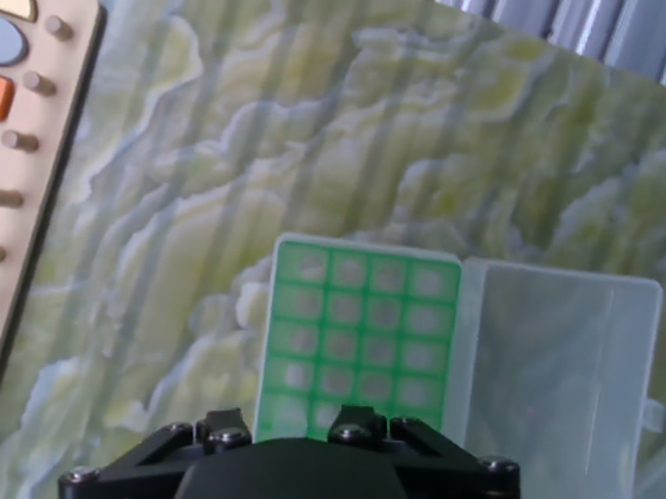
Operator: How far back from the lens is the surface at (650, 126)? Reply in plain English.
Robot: The surface at (650, 126) has a depth from the camera of 417 mm.
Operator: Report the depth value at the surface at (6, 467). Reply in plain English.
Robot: From the viewpoint of this photo, the surface at (6, 467) is 423 mm away.
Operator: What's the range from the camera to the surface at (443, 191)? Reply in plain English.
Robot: The surface at (443, 191) sits 417 mm from the camera.
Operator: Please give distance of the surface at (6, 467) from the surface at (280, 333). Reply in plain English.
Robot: Straight-line distance, the surface at (6, 467) to the surface at (280, 333): 267 mm.
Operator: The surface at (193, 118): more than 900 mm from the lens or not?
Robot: no
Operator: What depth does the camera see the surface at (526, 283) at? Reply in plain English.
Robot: Looking through the camera, the surface at (526, 283) is about 422 mm away.
